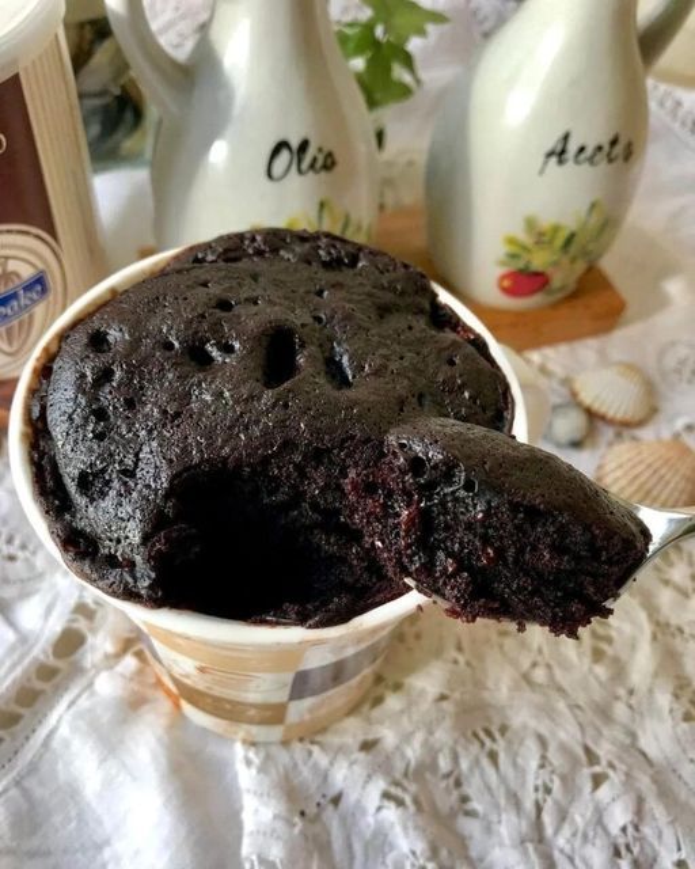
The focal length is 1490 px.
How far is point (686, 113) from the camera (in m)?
0.498
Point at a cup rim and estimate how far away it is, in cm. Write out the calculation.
Location: (186, 615)
Edge pixels: (11, 408), (426, 599)
Apparent span = sqrt((426 - 11)^2 + (599 - 408)^2) = 457 px
Real span ≈ 9.5 cm
Depth = focal length * real span / apparent span = 1490 * 9.5 / 457 = 31.0 cm
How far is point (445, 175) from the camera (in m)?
0.412
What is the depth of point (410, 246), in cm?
45.4
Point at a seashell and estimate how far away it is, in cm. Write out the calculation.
Location: (615, 394)
Edge pixels: (572, 383), (654, 403)
Apparent span = sqrt((654 - 572)^2 + (403 - 383)^2) = 84 px
Real span ≈ 2.4 cm
Depth = focal length * real span / apparent span = 1490 * 2.4 / 84 = 42.6 cm
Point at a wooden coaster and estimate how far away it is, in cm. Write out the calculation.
Location: (513, 325)
Edge pixels: (378, 235), (608, 330)
Apparent span = sqrt((608 - 378)^2 + (330 - 235)^2) = 249 px
Real span ≈ 7.3 cm
Depth = focal length * real span / apparent span = 1490 * 7.3 / 249 = 43.7 cm
